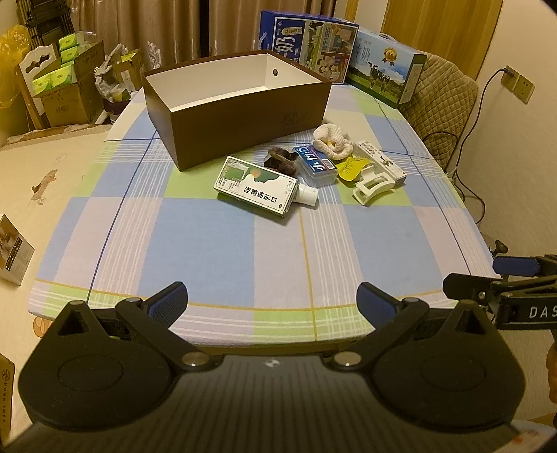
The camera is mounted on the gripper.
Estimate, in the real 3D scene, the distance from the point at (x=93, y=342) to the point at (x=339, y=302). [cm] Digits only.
29.5
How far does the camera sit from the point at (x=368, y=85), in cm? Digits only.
72.6
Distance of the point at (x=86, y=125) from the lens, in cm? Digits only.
97.4
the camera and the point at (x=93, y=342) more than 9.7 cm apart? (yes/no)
No
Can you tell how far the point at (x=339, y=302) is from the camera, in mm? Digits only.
308
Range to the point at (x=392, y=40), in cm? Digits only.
60.9
